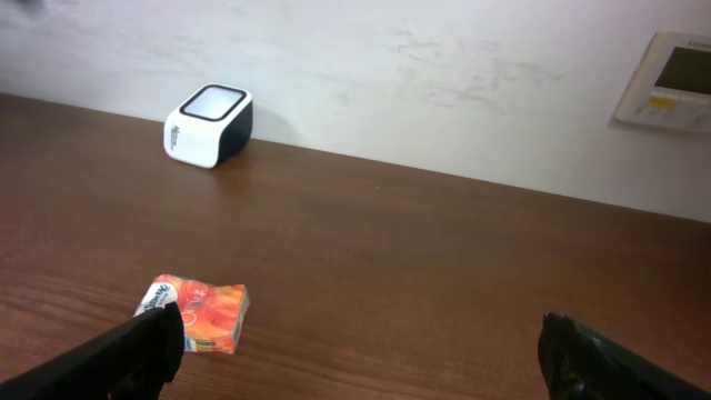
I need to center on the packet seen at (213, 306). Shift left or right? Looks like left.
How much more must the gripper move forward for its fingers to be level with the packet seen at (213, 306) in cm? Around 14.3 cm forward.
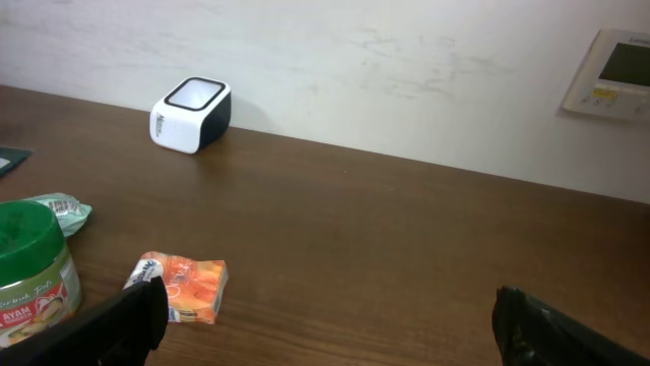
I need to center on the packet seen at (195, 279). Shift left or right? Looks like left.
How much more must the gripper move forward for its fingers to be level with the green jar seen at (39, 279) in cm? Around 9.6 cm forward.
